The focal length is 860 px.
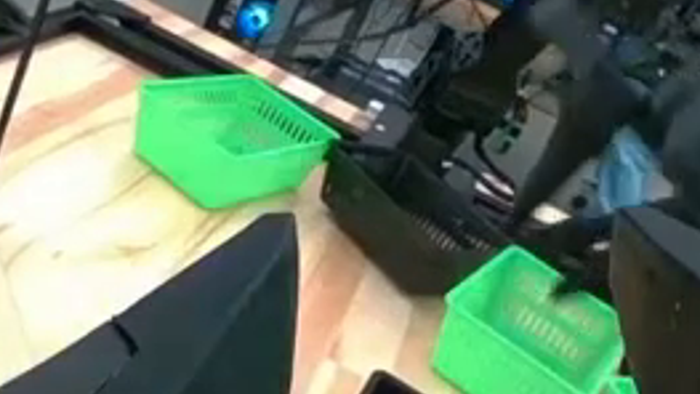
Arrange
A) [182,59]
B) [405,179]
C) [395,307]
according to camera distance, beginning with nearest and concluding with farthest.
[395,307], [405,179], [182,59]

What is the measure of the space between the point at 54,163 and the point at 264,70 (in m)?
0.379

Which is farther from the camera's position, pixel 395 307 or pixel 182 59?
pixel 182 59

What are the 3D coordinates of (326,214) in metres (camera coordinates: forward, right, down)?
(0.738, -0.020, 0.013)

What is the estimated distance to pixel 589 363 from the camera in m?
0.668

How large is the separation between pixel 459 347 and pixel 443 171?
259mm

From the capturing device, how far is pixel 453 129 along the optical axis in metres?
0.819

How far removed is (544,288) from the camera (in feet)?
2.303

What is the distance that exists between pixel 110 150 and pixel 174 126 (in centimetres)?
5.7

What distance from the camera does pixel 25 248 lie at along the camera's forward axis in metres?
0.527

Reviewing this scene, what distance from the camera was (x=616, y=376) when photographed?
59.1 cm

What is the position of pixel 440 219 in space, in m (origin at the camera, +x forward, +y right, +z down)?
(0.772, 0.081, 0.018)

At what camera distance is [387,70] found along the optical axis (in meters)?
3.031

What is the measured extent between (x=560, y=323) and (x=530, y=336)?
0.084 ft

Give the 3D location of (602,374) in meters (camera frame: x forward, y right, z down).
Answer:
(0.607, 0.175, 0.121)

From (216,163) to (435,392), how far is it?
22.8cm

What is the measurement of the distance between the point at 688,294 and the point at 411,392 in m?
0.416

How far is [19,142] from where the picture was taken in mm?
621

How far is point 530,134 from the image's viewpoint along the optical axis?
2.617ft

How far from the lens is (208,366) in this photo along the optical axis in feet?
0.230

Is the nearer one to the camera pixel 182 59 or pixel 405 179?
pixel 405 179

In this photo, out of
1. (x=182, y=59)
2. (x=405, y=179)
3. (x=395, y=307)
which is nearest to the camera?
(x=395, y=307)
